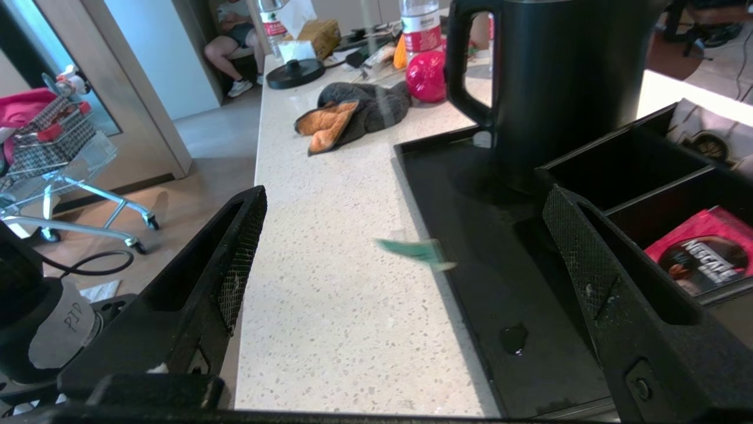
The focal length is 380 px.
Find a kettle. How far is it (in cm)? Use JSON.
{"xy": [571, 43], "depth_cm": 29.3}
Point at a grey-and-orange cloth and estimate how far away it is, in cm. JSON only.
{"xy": [359, 109], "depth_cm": 61.5}
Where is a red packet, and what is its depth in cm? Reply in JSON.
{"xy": [704, 251], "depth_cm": 22.8}
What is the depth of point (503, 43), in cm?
33.7
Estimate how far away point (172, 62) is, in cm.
346.1
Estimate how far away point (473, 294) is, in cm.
30.6
